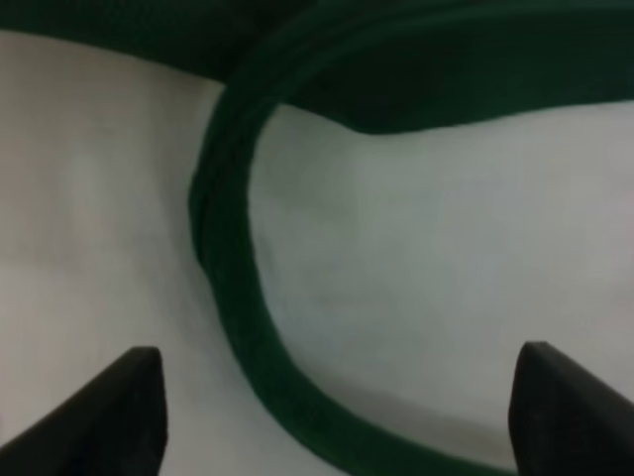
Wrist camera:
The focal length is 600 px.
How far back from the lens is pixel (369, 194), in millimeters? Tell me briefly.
From the lens, pixel (369, 194) is about 184 millimeters away.
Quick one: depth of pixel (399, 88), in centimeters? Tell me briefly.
Measured from the camera, pixel (399, 88) is 16.9 centimeters away.
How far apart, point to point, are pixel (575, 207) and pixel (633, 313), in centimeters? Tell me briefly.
The actual distance between pixel (575, 207) and pixel (633, 313) is close to 4.1 centimeters.
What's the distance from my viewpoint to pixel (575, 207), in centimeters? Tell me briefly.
Pixel (575, 207) sits 18.5 centimeters from the camera.
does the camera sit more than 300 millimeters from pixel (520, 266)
no
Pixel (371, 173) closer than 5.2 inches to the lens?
no
